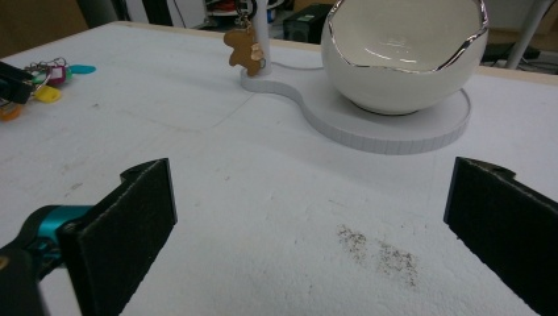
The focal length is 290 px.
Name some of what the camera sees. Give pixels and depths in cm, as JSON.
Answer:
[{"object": "white bowl", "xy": [405, 55], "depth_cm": 28.9}, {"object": "flat white stand", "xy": [395, 132], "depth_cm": 24.9}, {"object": "brown figure charm", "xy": [244, 50], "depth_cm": 31.9}]

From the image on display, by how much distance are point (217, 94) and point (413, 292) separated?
0.283 meters

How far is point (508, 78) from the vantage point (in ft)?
1.109

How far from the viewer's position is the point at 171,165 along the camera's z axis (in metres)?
0.252

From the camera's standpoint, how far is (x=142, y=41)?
510 mm

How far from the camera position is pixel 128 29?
22.41 inches

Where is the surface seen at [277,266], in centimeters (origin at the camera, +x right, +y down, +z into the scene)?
(-0.1, 6.7, 17.5)

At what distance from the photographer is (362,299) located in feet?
0.519

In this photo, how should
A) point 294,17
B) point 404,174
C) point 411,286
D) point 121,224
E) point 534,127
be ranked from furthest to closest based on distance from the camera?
point 294,17 > point 534,127 > point 404,174 > point 411,286 > point 121,224

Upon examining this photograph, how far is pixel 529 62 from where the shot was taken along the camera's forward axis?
1799mm

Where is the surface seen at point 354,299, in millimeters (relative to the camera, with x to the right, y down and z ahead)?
(42, 79, 158)

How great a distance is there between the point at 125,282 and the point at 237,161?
189 mm

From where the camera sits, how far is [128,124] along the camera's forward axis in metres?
0.306

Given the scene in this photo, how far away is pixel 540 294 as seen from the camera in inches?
2.58

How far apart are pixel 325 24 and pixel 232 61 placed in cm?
12.1

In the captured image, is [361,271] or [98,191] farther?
[98,191]

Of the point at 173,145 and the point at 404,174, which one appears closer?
the point at 404,174

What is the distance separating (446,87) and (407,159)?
0.210 feet
